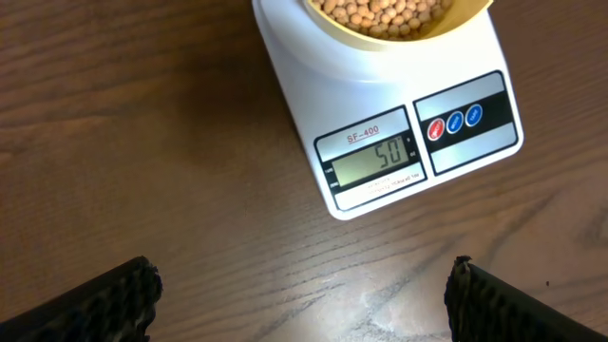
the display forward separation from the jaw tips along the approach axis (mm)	125
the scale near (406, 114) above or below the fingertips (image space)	above
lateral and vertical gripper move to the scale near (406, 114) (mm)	right by 68, then up by 15
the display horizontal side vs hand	right
